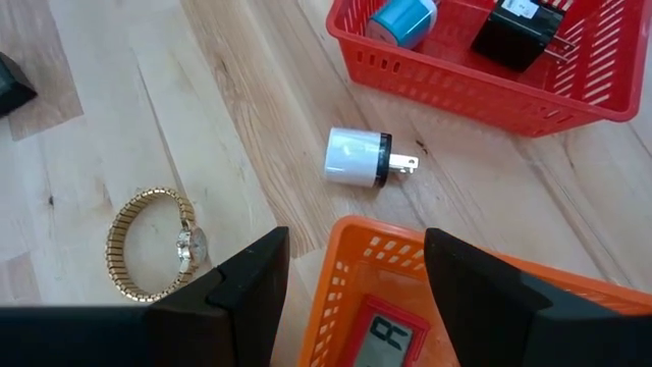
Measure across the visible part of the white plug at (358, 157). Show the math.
True span: about 5.2 cm
Edges: (325, 153), (417, 165)
Span in the image = sqrt((417 - 325)^2 + (165 - 153)^2) = 93 px
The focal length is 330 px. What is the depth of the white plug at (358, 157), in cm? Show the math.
Distance = focal length * true span / span in the image = 330 * 5.2 / 93 = 18.5 cm
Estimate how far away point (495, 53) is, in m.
0.212
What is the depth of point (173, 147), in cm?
21.0
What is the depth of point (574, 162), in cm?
20.5
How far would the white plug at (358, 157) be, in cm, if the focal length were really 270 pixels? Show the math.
Distance = focal length * true span / span in the image = 270 * 5.2 / 93 = 15.1 cm
